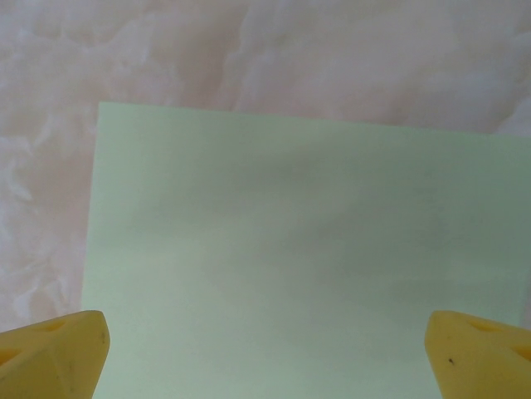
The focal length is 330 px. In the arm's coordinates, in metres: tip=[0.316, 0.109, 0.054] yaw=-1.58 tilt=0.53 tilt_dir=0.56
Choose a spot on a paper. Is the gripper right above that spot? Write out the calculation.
Paper: pixel (274, 257)
Spot straight below the gripper: (298, 288)
Offset right in the picture ≈ -0.010 m
Offset up in the picture ≈ 0.013 m
Picture right, in the arm's axes = (cos(yaw), sin(yaw)) = (cos(-1.58), sin(-1.58)) = (-0.009, -1.000)
Picture up, in the arm's axes = (-sin(yaw), cos(yaw)) = (1.000, -0.009)
Move = offset right · picture right + offset up · picture up = -0.010 · (-0.009, -1.000) + 0.013 · (1.000, -0.009) = (0.013, 0.010) m
Goal = tip + move = (0.316, 0.109) + (0.013, 0.010) = (0.329, 0.119) m
Length of the move = √(0.013² + 0.010²) = 0.016 m
Lined up (within 0.02 m)? 0.016 < 0.02, so yes
